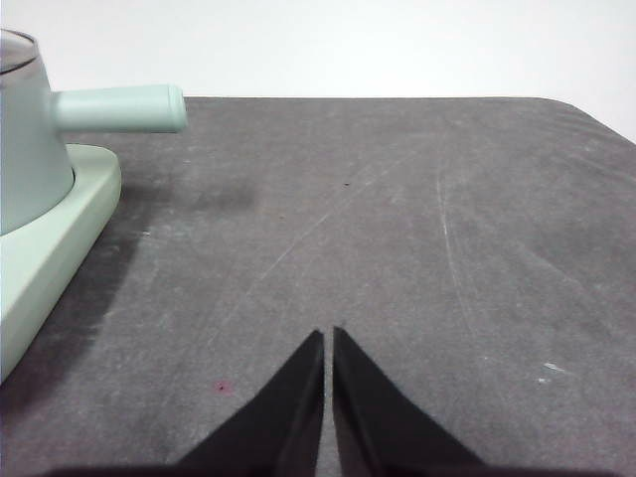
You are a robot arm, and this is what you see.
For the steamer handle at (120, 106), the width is 28 millimeters.
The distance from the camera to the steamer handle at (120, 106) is 288 millimeters.
